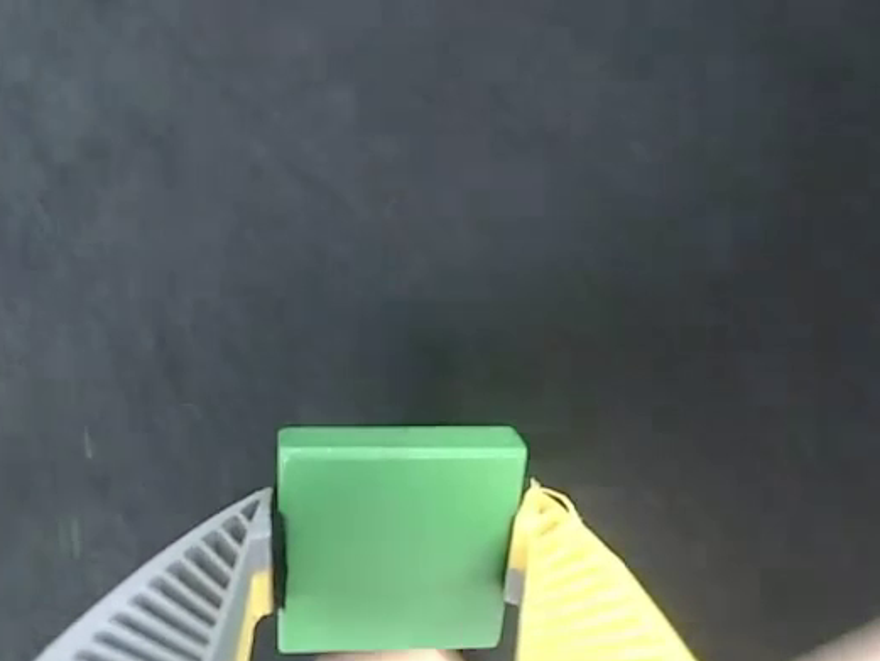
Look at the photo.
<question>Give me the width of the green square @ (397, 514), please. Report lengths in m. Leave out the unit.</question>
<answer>0.036</answer>
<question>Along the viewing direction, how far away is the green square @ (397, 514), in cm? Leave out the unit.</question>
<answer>12.3</answer>
